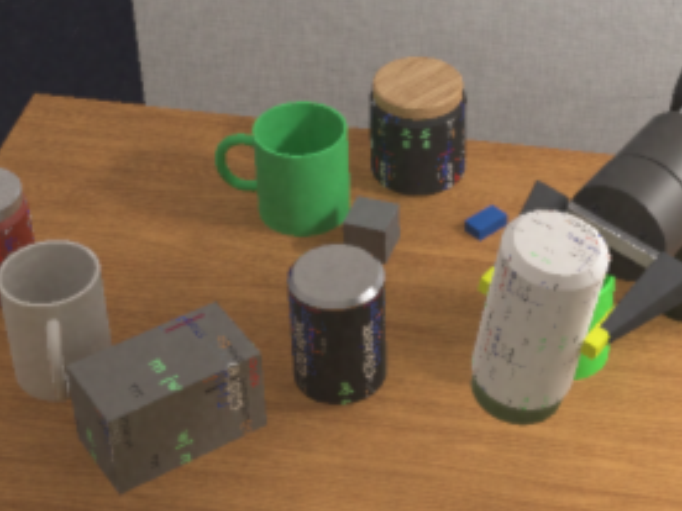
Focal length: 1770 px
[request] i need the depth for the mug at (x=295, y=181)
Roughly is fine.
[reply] About 1.5 m.
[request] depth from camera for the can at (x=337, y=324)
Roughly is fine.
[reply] About 1.3 m.
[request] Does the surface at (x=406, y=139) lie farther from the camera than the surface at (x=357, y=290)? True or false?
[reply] True.
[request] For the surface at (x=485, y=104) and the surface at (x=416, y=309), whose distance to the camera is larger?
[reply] The surface at (x=485, y=104).
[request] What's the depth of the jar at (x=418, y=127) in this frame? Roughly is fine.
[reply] About 1.5 m.
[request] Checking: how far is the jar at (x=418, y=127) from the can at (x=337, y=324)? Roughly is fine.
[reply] About 0.3 m.
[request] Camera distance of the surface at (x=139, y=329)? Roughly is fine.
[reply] About 1.5 m.
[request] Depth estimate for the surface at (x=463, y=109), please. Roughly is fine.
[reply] About 1.6 m.
